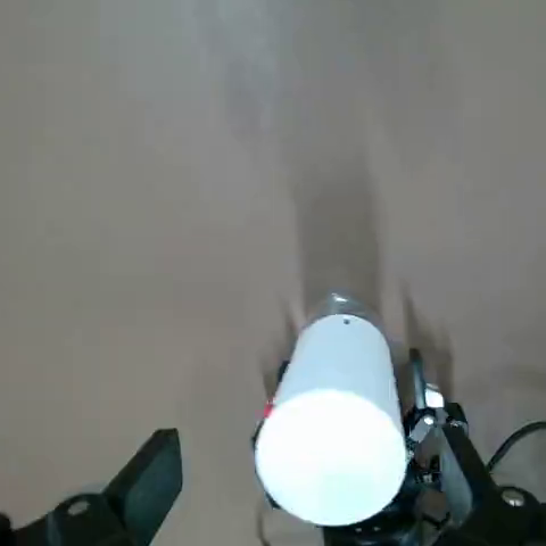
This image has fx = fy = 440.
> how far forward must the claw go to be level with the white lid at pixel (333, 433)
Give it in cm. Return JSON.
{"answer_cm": 0.6}
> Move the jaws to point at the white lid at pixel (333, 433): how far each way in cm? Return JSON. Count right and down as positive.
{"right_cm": 0.7, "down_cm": 0.5}
